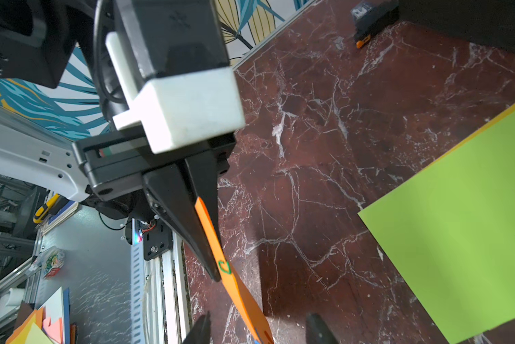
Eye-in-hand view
The gripper needs to line up with the lime green document @ (480, 230); what side-to-side move does that take in m? Answer: 0.229 right
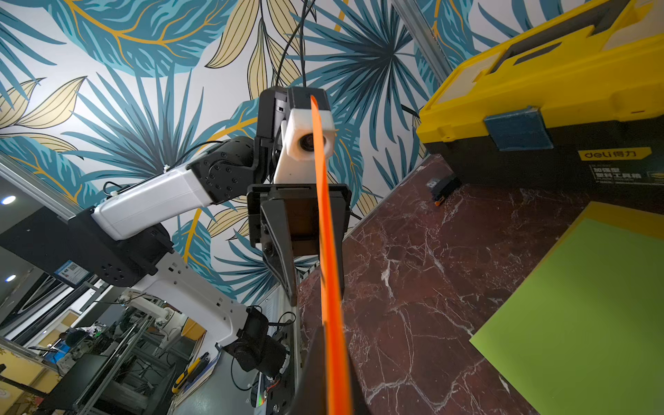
The gripper needs to line up with the lime green document @ (572, 339); what side-to-side move does that take in m? Answer: 0.255 right
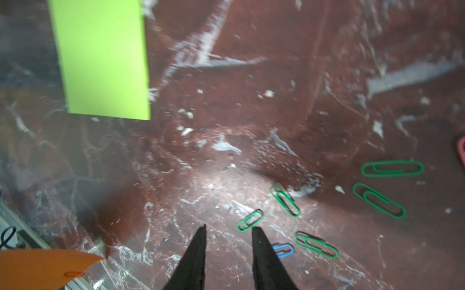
The gripper needs to line up with the lime green document @ (97, 27); what side-to-side move does that take in m? Answer: 0.141 left
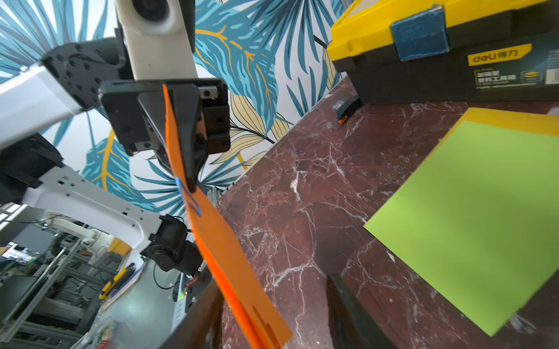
The gripper needs to line up with the lime green document @ (468, 222); what side-to-side move does that take in m? Answer: 0.220 right
